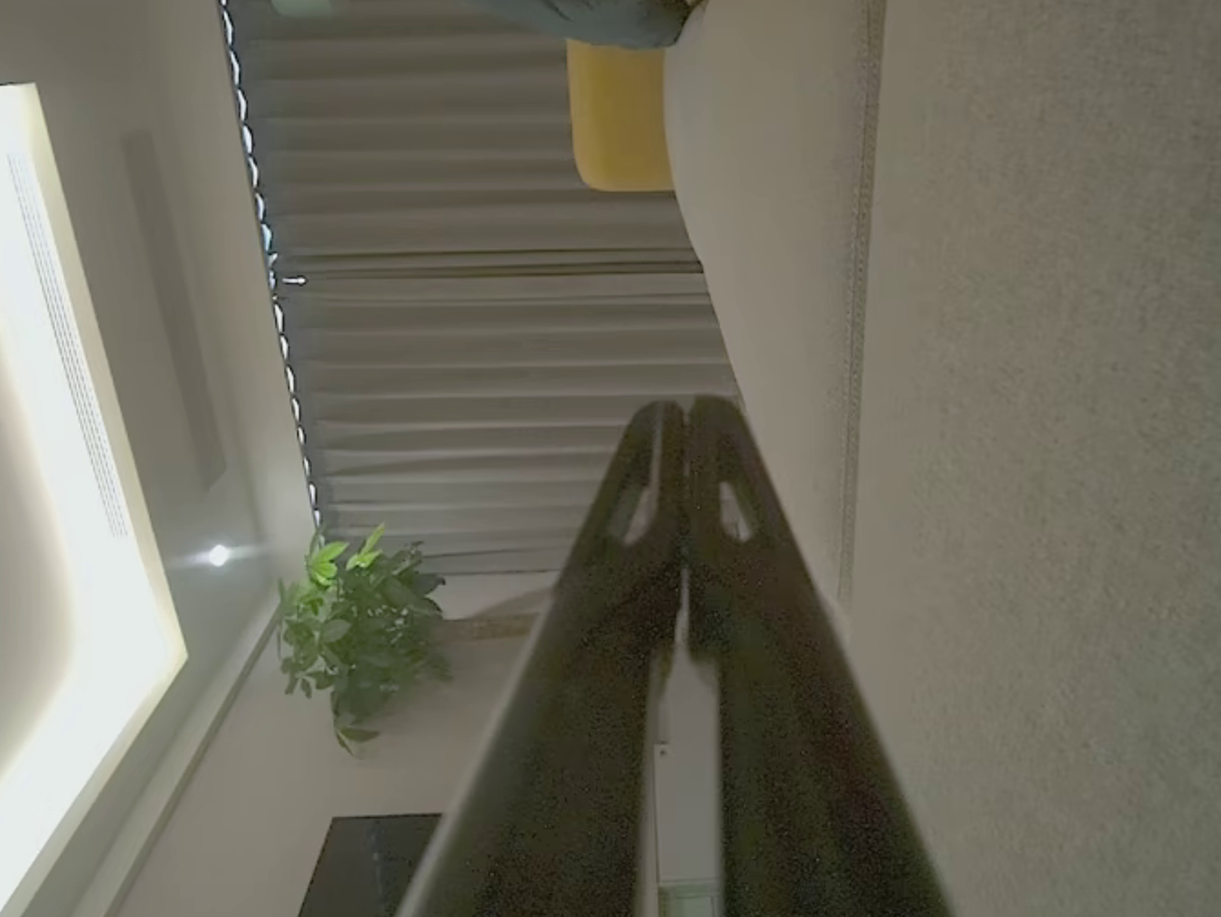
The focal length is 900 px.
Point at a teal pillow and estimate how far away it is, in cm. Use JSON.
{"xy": [598, 13], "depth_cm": 182.8}
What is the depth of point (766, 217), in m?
0.835
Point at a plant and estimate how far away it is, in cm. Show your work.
Position in the image: (356, 628)
Edge pixels: (289, 678), (427, 570)
Size in the image = √((427 - 289)² + (678 - 570)²) = 175 px
Physical size ≈ 71.4 cm
Depth = focal length · physical size / size in the image = 900 · 71.4 / 175 = 367.2 cm
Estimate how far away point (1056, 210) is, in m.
0.227
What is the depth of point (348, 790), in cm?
323.2
